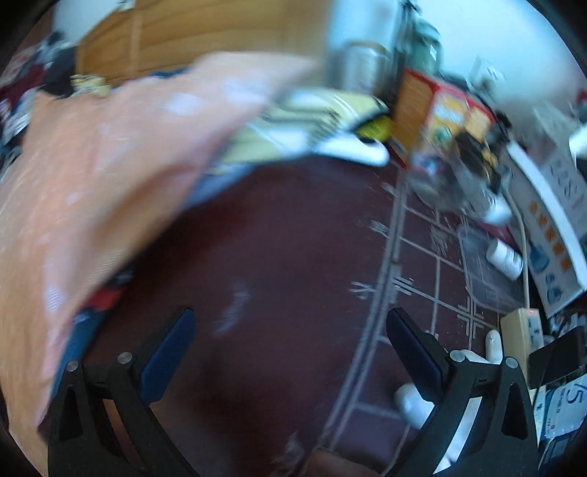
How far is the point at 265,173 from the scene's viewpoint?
27.2 cm

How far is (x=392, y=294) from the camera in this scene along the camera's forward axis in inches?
7.57

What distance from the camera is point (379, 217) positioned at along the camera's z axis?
0.25 meters

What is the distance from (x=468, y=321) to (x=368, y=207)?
182mm

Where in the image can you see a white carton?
[550, 228]

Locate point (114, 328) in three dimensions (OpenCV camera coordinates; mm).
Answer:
(-151, 70, 137)

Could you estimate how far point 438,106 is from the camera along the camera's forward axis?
22.4cm

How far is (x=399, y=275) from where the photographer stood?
0.21m

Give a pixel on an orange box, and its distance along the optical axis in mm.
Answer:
(440, 106), 224 mm

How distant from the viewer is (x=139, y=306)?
0.15 metres

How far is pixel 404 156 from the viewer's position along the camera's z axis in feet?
1.03

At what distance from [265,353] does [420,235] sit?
0.725 ft

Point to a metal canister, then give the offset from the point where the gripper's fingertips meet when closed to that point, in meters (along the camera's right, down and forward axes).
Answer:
[363,66], offset (0.152, -0.422, 0.224)

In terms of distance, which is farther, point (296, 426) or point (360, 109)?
point (360, 109)

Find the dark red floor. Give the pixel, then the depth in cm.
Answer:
[275,275], 19.1 cm

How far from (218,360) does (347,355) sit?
0.10m

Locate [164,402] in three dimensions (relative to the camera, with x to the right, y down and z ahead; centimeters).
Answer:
(-9.3, 11.4, 11.4)

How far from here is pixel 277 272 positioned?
0.634ft

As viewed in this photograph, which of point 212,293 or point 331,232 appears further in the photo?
point 331,232

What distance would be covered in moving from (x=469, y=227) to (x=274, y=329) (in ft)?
1.06

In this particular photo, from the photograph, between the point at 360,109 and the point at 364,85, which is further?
the point at 364,85
